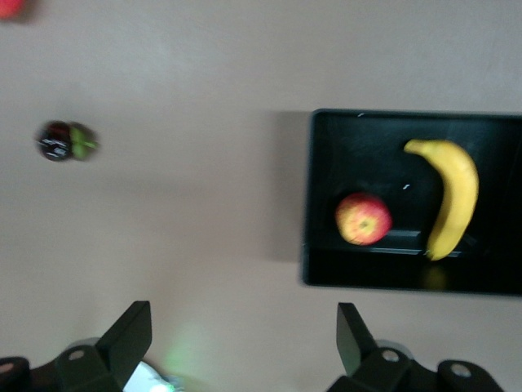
Q: If a spotlight sweeping sideways lit the apple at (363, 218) first and then the banana, which way was it moving, right or left?
A: Right.
Q: True or false: from the camera, it is false that the banana is right of the apple?
A: False.
Q: If your eyes travel up the frame, which of the banana or the apple is the final one they meet?
A: The banana.
